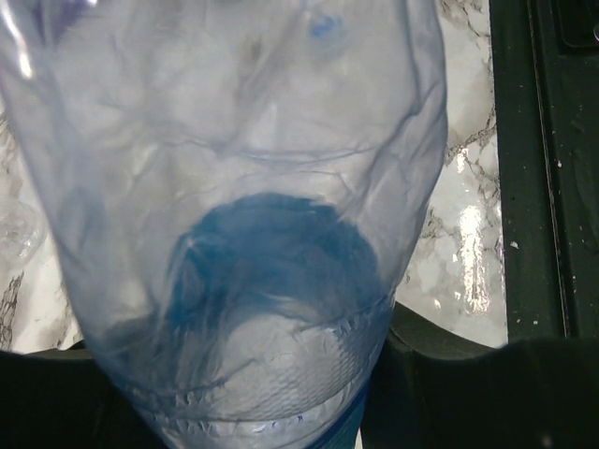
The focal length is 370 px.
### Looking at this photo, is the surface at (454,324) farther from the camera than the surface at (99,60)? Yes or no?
No.

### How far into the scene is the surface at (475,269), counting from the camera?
Looks like 9.4 inches.

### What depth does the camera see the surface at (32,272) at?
12.1 inches or so.

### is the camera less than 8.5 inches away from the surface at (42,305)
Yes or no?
No.

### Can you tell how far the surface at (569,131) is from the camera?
The surface at (569,131) sits about 10.3 inches away.

